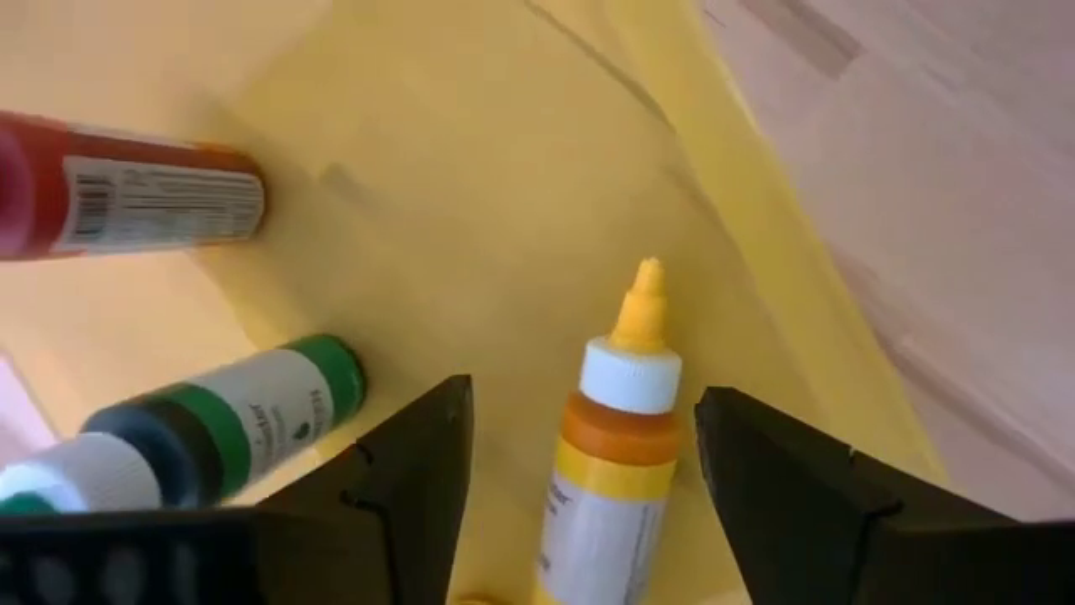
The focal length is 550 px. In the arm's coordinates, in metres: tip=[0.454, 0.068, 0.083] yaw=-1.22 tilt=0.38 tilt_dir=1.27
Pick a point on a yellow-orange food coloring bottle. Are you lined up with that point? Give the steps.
Yellow-orange food coloring bottle: pixel (607, 446)
Spot straight below the gripper: (623, 362)
Gap right in the picture ≈ -0.004 m
Gap up in the picture ≈ -0.022 m
Picture right, in the arm's axes = (cos(yaw), sin(yaw)) = (cos(-1.22), sin(-1.22)) = (0.344, -0.939)
Picture up, in the arm's axes = (-sin(yaw), cos(yaw)) = (0.939, 0.344)
Move = gap right × picture right + gap up × picture up = -0.004 × (0.344, -0.939) + (-0.022) × (0.939, 0.344) = (-0.022, -0.004) m
New position = tip + move = (0.454, 0.068) + (-0.022, -0.004) = (0.432, 0.064) m
Length of the move = √((-0.022)² + (-0.004)²) = 0.022 m
Lined up (within 0.02 m)? 0.022 ≥ 0.02, so no
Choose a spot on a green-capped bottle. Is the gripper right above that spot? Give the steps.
Green-capped bottle: pixel (204, 427)
Spot straight below the gripper: (623, 362)
Gap right in the picture ≈ -0.093 m
Gap up in the picture ≈ -0.012 m
Picture right, in the arm's axes = (cos(yaw), sin(yaw)) = (cos(-1.22), sin(-1.22)) = (0.344, -0.939)
Picture up, in the arm's axes = (-sin(yaw), cos(yaw)) = (0.939, 0.344)
Move = gap right × picture right + gap up × picture up = -0.093 × (0.344, -0.939) + (-0.012) × (0.939, 0.344) = (-0.043, 0.083) m
New position = tip + move = (0.454, 0.068) + (-0.043, 0.083) = (0.411, 0.151) m
Length of the move = √((-0.043)² + 0.083²) = 0.093 m
Lined up (within 0.02 m)? 0.093 ≥ 0.02, so no
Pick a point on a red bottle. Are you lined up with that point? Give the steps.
Red bottle: pixel (128, 190)
Spot straight below the gripper: (623, 362)
Gap right in the picture ≈ -0.122 m
Gap up in the picture ≈ 0.046 m
Picture right, in the arm's axes = (cos(yaw), sin(yaw)) = (cos(-1.22), sin(-1.22)) = (0.344, -0.939)
Picture up, in the arm's axes = (-sin(yaw), cos(yaw)) = (0.939, 0.344)
Move = gap right × picture right + gap up × picture up = -0.122 × (0.344, -0.939) + 0.046 × (0.939, 0.344) = (0.001, 0.130) m
New position = tip + move = (0.454, 0.068) + (0.001, 0.130) = (0.455, 0.198) m
Length of the move = √(0.001² + 0.130²) = 0.130 m
Lined up (within 0.02 m)? 0.130 ≥ 0.02, so no
